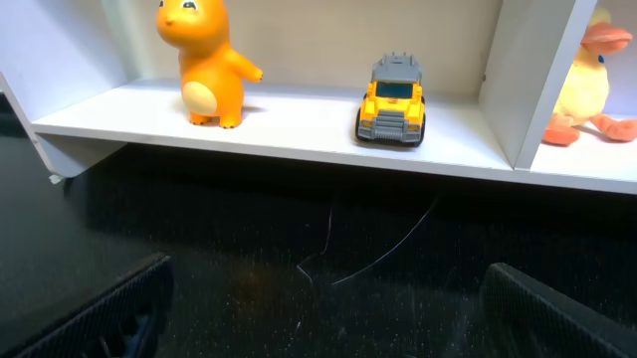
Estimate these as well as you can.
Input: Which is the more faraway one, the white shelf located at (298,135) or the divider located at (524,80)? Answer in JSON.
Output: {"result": "white shelf"}
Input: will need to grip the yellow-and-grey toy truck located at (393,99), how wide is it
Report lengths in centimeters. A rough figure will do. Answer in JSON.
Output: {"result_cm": 5}
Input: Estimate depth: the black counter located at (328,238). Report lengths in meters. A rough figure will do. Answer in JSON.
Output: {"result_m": 0.34}
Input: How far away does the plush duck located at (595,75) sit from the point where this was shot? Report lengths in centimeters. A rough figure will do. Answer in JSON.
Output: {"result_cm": 30}
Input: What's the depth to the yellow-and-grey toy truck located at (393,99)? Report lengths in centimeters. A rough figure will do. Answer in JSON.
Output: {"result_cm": 29}
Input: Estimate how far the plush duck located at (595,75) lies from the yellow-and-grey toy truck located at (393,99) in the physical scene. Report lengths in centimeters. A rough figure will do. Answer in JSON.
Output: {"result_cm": 19}
